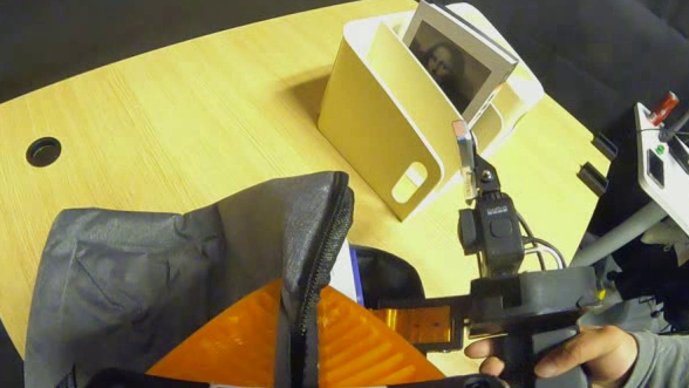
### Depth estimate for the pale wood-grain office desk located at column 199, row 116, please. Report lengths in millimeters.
approximately 526 mm

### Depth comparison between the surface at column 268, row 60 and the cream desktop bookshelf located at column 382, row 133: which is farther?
the surface at column 268, row 60

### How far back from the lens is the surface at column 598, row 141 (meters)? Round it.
approximately 0.81 m

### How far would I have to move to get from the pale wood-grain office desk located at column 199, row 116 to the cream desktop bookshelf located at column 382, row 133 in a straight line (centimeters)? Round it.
approximately 28 cm

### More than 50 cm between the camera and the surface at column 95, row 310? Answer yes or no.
no

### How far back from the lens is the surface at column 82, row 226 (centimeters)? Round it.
approximately 34 cm

